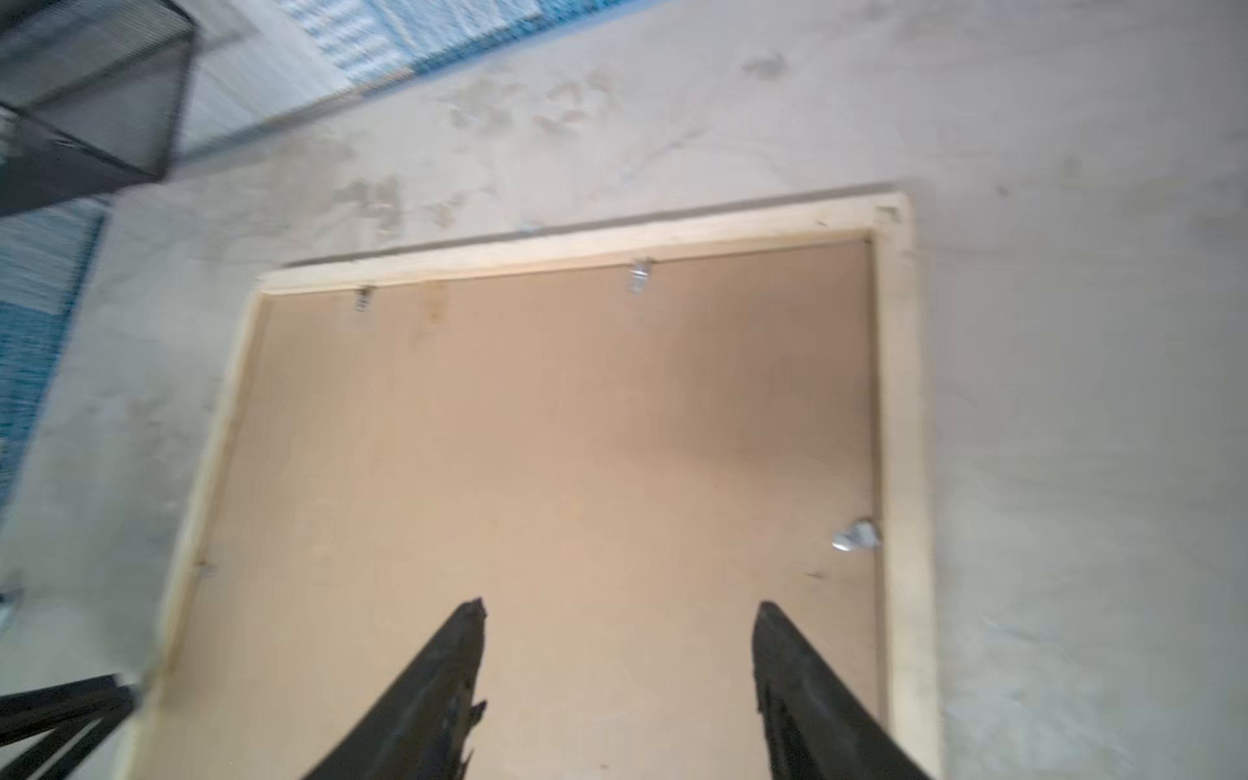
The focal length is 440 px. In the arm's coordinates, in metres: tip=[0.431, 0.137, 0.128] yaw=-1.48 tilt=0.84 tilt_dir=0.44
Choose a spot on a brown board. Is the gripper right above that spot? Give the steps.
Brown board: at (574, 448)
Spot straight below the gripper: (702, 581)
Offset right in the image ≈ -0.063 m
Offset up in the image ≈ 0.059 m
Image right, in the arm's axes = (cos(yaw), sin(yaw)) = (cos(-1.48), sin(-1.48)) = (0.091, -0.996)
Image up, in the arm's axes = (-sin(yaw), cos(yaw)) = (0.996, 0.091)
Move = offset right × image right + offset up × image up = -0.063 × (0.091, -0.996) + 0.059 × (0.996, 0.091) = (0.053, 0.068) m
Target = tip + move = (0.431, 0.137) + (0.053, 0.068) = (0.484, 0.205) m
Distance to move = √(0.053² + 0.068²) = 0.086 m
Lined up (within 0.02 m)? 0.086 ≥ 0.02, so no
